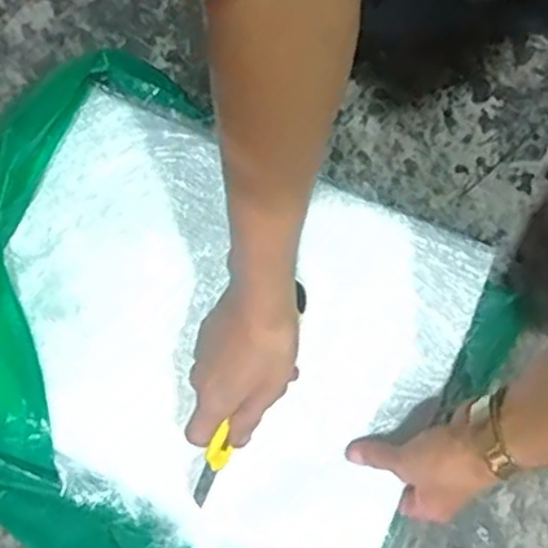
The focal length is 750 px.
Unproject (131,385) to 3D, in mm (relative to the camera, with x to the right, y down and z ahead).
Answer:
(-108, 83, 566)

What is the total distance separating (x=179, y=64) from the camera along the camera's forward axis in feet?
2.171

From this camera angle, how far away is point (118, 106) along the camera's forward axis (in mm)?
607

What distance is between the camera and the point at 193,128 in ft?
1.991

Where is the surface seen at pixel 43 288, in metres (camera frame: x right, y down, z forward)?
(-0.176, 0.010, 0.569)

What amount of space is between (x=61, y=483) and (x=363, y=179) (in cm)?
34.3

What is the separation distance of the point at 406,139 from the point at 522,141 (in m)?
0.098

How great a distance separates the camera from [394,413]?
1.857ft

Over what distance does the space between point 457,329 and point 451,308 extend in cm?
1.6

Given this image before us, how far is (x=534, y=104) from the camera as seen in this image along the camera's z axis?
659mm

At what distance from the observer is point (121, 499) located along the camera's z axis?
55.9 cm

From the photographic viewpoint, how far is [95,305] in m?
0.571

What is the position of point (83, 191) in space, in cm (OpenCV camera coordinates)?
(-15.1, -6.6, 58.9)

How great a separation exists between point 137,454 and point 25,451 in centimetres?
8.2

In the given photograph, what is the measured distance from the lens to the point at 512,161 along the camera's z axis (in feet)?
2.124

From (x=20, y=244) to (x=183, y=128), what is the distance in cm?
15.9

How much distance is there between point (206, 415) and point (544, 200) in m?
0.343

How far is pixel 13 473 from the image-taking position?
554 mm
